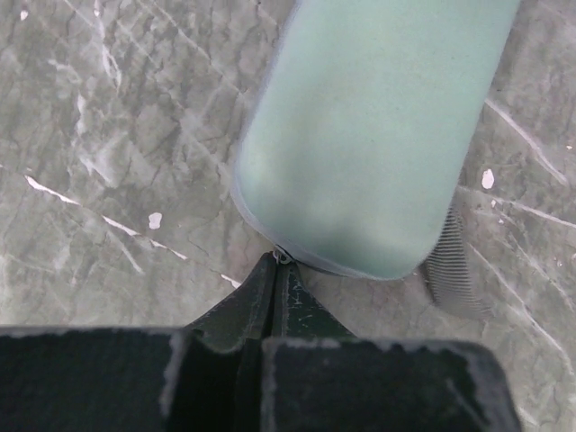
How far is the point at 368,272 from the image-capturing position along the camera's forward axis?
119 mm

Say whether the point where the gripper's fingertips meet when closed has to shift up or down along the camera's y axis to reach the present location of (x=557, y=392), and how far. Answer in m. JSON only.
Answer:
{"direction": "down", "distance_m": 0.051}

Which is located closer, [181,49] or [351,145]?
[351,145]

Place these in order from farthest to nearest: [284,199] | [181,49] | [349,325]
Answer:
[181,49]
[349,325]
[284,199]

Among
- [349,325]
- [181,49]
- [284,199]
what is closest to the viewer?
[284,199]

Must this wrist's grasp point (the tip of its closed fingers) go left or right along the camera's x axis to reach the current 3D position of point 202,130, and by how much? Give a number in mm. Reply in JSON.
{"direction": "left", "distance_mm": 35}

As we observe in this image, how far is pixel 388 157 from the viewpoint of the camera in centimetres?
11.5

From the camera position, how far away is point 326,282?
0.521ft

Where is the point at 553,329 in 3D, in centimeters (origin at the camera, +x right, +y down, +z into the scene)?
(10.6, 4.5, 15.1)

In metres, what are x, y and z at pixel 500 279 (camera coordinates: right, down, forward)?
(0.087, 0.026, 0.155)

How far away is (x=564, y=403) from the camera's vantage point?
147 mm

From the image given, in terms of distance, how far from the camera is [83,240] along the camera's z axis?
0.550ft

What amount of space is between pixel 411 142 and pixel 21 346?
10.8cm

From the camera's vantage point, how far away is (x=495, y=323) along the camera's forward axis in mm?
153

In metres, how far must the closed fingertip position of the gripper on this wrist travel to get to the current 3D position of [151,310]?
0.059

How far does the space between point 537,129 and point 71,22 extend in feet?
0.717

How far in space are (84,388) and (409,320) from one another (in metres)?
0.142

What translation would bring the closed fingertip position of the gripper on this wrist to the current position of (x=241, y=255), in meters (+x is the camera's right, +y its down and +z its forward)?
(-0.016, -0.002, 0.014)

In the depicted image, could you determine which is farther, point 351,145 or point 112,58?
point 112,58

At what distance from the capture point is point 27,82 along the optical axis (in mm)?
181

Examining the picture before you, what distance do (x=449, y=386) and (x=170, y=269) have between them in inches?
5.76

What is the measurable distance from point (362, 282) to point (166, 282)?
0.081 metres

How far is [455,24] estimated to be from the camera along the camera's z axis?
0.399 feet

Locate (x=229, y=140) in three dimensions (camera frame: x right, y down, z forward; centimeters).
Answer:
(-2.6, -3.3, 17.1)

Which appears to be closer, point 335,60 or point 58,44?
point 335,60

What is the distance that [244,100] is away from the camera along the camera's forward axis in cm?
17.4

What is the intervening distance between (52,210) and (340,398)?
17.7 cm
